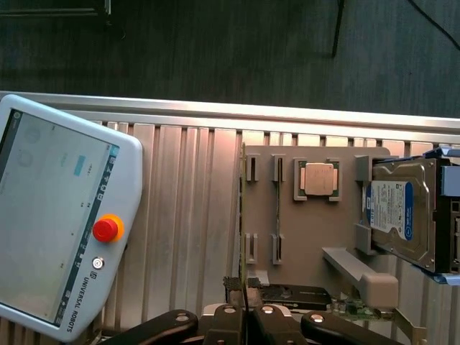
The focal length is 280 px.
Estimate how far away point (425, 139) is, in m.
0.396
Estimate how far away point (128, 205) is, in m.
0.371
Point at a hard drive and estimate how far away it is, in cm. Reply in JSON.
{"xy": [411, 213], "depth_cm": 27.4}
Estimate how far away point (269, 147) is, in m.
0.398
